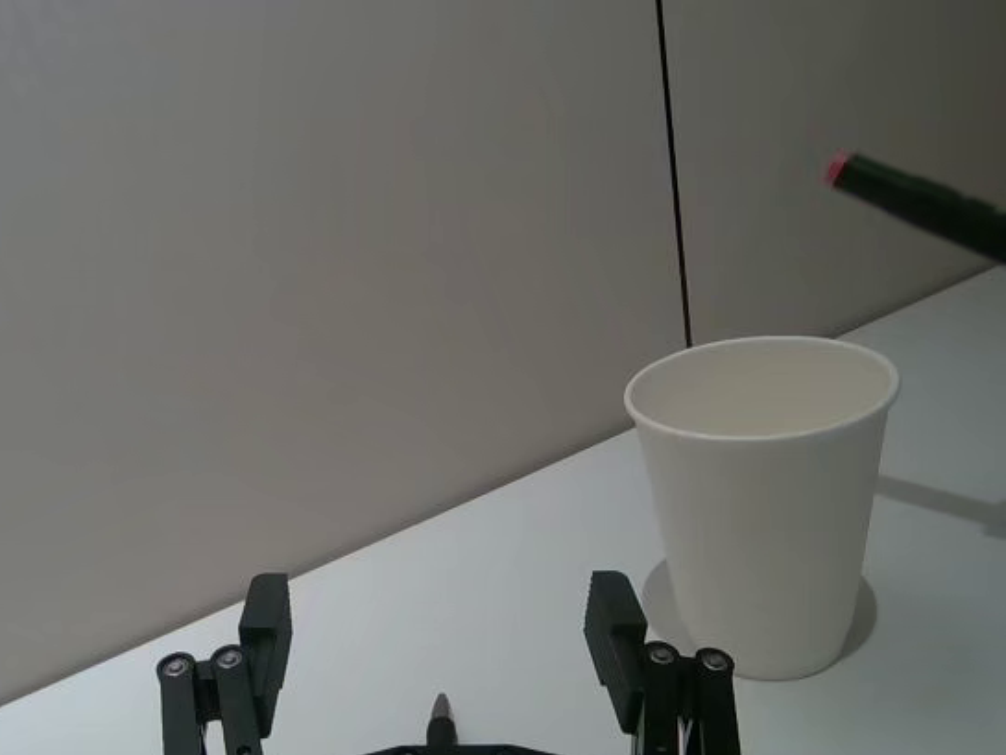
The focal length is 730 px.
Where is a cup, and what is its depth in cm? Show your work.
Position in the image: (761, 508)
Opposite edges: (650, 482), (868, 523)
Apparent span = √((868 − 650)² + (523 − 482)²) = 222 px
Actual span ≈ 7.6 cm
Depth = focal length × actual span ÷ apparent span = 730 × 7.6 ÷ 222 = 25.0 cm
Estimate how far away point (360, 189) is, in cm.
37.7
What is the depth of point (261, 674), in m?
0.15
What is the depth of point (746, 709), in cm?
27.0
